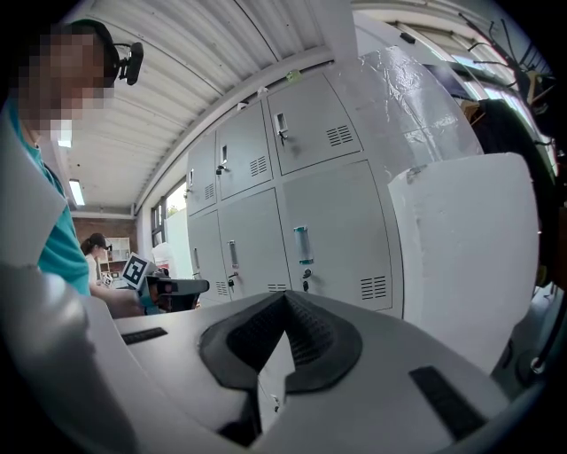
Measured from the camera, the point at (x=285, y=144) is 42 cm away.
The locker doors near (x=328, y=231) lies at roughly 36 cm from the camera.
Measured from the camera, the point at (x=252, y=127) is 48 cm away.
The z-distance from the camera to the point at (x=200, y=199) is 61 cm.
The actual distance between the point at (x=368, y=251) and the point at (x=271, y=115) is close to 59 cm.
The z-distance from the camera to the point at (x=312, y=169) is 38 cm.
The actual distance between the locker doors near (x=328, y=231) and the point at (x=312, y=169) is close to 19 cm.
